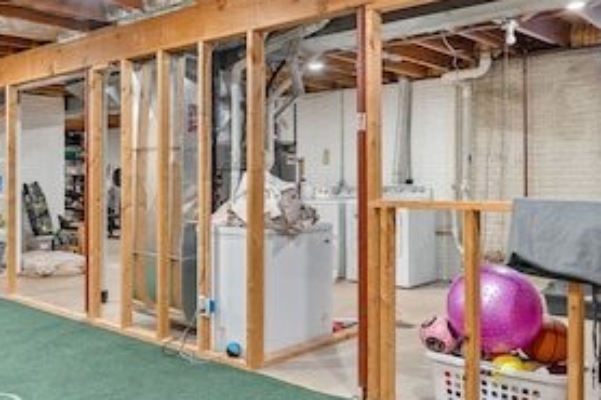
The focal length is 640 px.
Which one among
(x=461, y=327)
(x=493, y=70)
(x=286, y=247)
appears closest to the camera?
(x=461, y=327)

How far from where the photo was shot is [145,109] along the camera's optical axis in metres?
5.46

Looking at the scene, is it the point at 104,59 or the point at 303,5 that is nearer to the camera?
the point at 303,5

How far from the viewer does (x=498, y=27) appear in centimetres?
676

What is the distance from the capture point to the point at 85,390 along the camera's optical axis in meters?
3.74

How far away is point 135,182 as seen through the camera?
5431 mm

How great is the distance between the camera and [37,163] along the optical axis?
9.73 meters

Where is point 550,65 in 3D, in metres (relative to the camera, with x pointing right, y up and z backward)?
(2.57, 1.46, -7.57)

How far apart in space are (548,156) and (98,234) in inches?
194

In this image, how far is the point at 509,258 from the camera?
3.37m

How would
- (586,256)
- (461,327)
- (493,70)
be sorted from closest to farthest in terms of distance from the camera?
(586,256) → (461,327) → (493,70)

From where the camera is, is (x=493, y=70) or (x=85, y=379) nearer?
(x=85, y=379)

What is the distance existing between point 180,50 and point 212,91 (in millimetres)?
424

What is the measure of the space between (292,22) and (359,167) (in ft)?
3.64

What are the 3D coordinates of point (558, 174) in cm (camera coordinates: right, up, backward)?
(264, 30, -761)

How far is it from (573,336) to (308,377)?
5.50ft

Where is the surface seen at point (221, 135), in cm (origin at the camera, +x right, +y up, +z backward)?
(-68, 55, -532)

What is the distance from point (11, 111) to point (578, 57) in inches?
237

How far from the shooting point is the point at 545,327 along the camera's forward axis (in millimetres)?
3747

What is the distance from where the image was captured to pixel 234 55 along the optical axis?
17.3 ft

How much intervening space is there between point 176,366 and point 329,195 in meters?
4.33

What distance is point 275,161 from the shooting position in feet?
19.1

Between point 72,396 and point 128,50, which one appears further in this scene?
point 128,50
